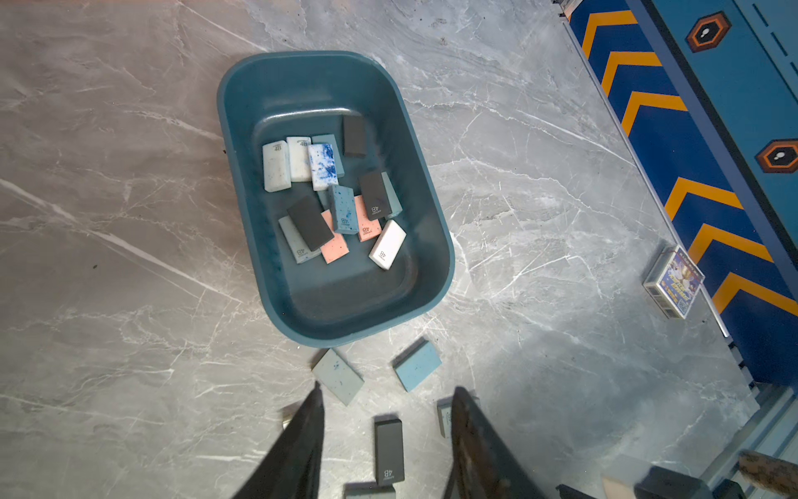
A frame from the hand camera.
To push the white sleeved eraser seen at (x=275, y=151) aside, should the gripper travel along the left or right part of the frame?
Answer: Left
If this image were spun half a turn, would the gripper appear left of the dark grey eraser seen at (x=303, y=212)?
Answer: Yes
